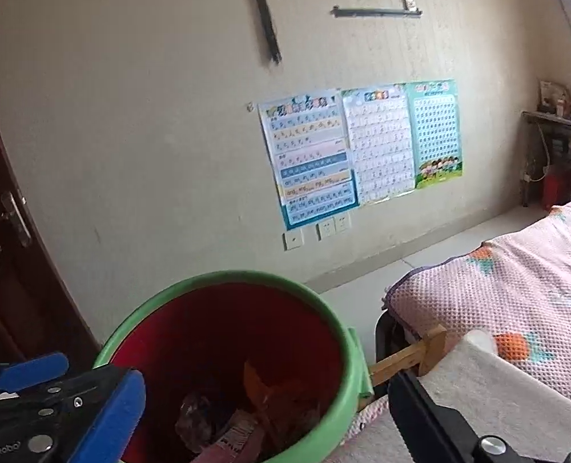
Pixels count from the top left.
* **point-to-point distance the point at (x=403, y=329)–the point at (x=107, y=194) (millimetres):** 1144
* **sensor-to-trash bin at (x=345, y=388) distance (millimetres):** 231
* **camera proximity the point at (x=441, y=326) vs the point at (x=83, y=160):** point at (x=441, y=326)
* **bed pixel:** (x=550, y=296)
